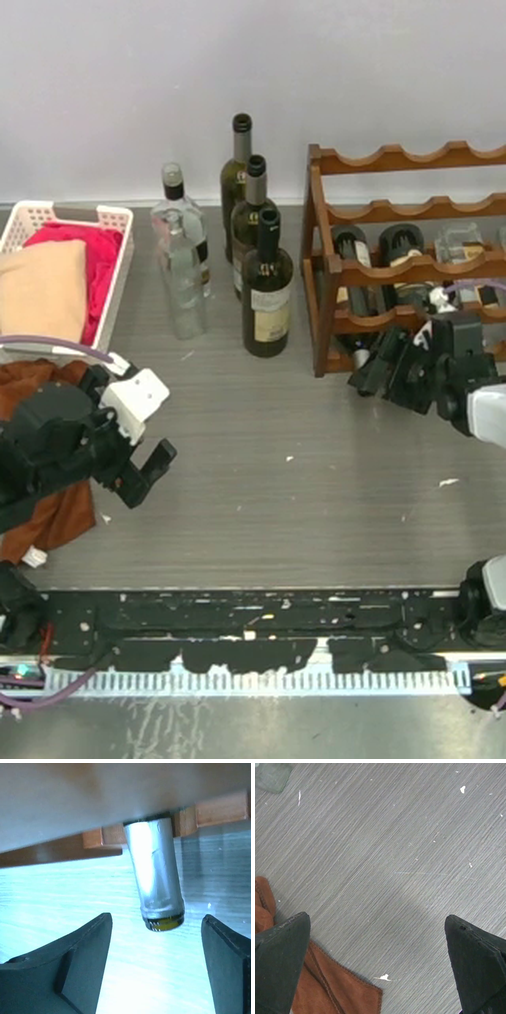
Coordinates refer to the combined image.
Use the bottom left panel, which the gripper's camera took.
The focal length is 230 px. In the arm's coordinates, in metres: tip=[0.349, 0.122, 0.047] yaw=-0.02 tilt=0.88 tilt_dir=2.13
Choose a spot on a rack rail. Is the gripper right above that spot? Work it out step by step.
Rack rail: pixel (217, 810)
Where the gripper would land: (154, 918)
Offset right in the image: about 0.044 m
Offset up in the image: about 0.063 m
Image right, in the arm's axes = (cos(yaw), sin(yaw)) = (cos(-0.02), sin(-0.02)) = (1.000, -0.020)
Image up, in the arm's axes = (-sin(yaw), cos(yaw)) = (0.020, 1.000)
Move = offset right * image right + offset up * image up = 0.044 * (1.000, -0.020) + 0.063 * (0.020, 1.000) = (0.045, 0.062) m
Target = tip + move = (0.349, 0.122) + (0.045, 0.062) = (0.394, 0.184) m
Length of the move = sqrt(0.045^2 + 0.062^2) = 0.077 m
Lined up (within 0.02 m)? 0.077 >= 0.02, so no
